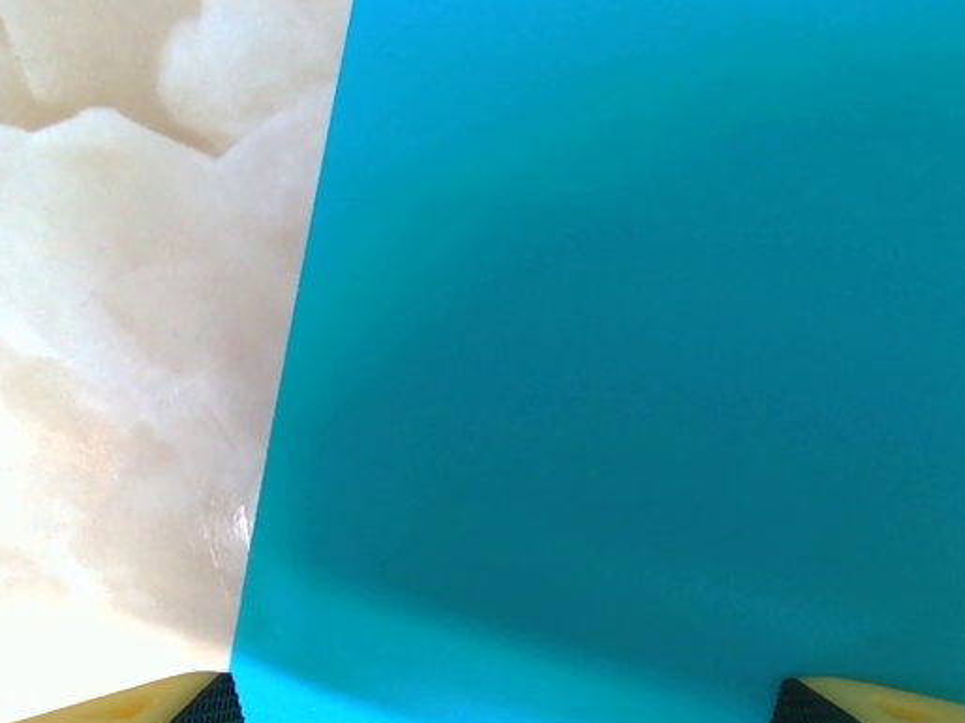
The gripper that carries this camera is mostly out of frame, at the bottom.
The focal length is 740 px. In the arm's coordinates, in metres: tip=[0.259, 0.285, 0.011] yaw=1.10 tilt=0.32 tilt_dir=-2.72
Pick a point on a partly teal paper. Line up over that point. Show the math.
Partly teal paper: pixel (695, 387)
Spot straight below the gripper: (525, 684)
Offset right in the image: about 0.020 m
Offset up in the image: about 0.040 m
Image right, in the arm's axes = (cos(yaw), sin(yaw)) = (cos(1.10), sin(1.10)) = (0.454, 0.891)
Image up, in the arm's axes = (-sin(yaw), cos(yaw)) = (-0.891, 0.454)
Move = offset right * image right + offset up * image up = 0.020 * (0.454, 0.891) + 0.040 * (-0.891, 0.454) = (-0.027, 0.036) m
Goal = tip + move = (0.259, 0.285) + (-0.027, 0.036) = (0.232, 0.321) m
Length of the move = sqrt((-0.027)^2 + 0.036^2) = 0.045 m
Already lined up (within 0.02 m)? 0.045 >= 0.02, so no
